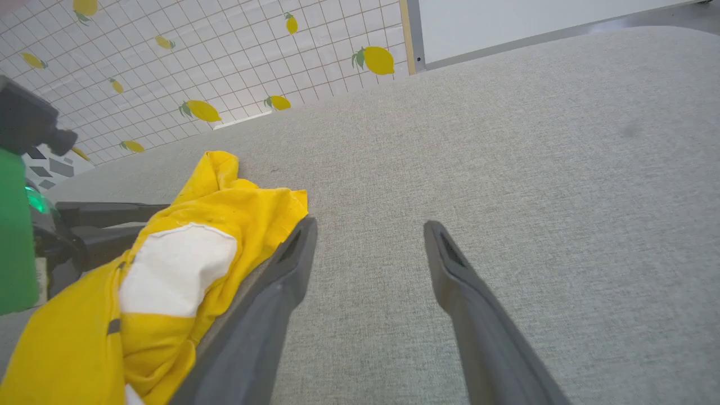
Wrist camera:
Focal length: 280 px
**Can you estimate how far the surface at (665, 88) is from the surface at (604, 163)?**
5.1 inches

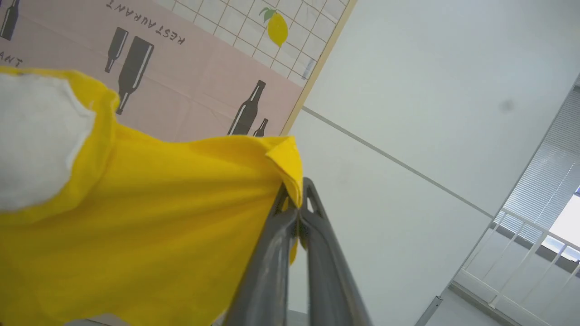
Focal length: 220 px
**Can you estimate how far the surface at (487, 202) is from the surface at (210, 38)?**
52.5 inches

